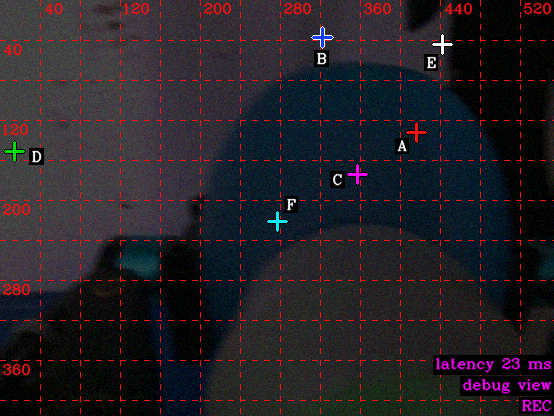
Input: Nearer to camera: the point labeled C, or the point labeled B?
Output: The point labeled C.
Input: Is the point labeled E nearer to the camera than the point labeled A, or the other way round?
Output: The point labeled A.
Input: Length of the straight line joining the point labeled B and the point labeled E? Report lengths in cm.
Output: 8.4cm.
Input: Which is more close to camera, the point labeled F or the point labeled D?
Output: The point labeled F.
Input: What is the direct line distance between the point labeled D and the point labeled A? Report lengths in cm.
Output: 32.2cm.
